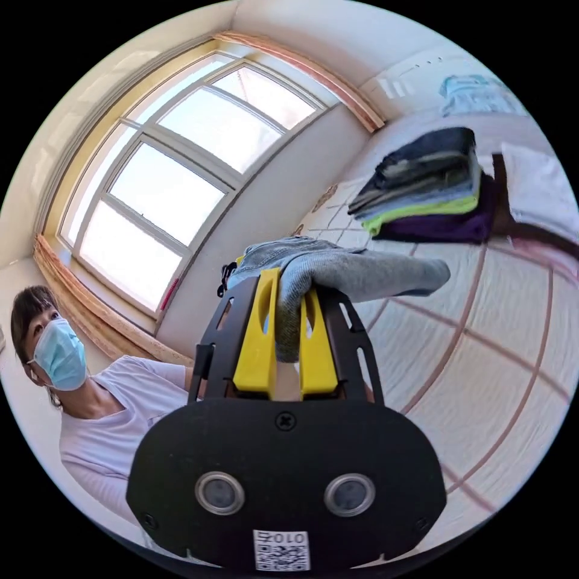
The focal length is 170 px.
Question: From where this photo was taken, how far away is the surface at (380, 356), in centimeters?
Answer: Looks like 30.7 cm.

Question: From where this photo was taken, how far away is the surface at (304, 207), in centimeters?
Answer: Looks like 126.9 cm.

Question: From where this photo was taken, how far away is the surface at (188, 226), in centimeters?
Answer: Looks like 124.8 cm.

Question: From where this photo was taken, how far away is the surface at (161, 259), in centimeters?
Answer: Looks like 124.6 cm.

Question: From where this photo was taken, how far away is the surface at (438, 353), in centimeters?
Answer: Looks like 21.7 cm.

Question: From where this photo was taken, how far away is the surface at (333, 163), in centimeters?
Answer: Looks like 119.5 cm.

